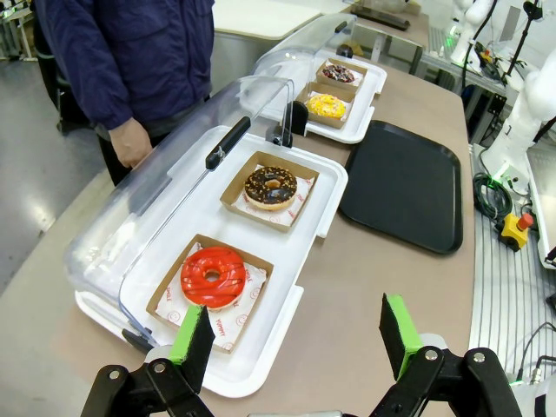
Q: Find the emergency-stop button. Give the pixel, then the depth in cm.
A: x=521, y=225, 68.2 cm
Q: Can you tell me which is farther away, pixel x=227, y=311 or pixel x=488, y=203? Answer in a sentence.
A: Pixel x=488, y=203 is deeper.
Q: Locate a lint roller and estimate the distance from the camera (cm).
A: This photo doesn't show any lint roller.
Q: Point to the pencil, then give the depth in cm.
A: I can't answer that: there isn't a pencil in the photo.
Q: In this image, is pixel x=130, y=94 over 30 cm away from the camera?
A: Yes
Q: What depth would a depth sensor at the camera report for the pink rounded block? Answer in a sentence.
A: I can't spot any pink rounded block.
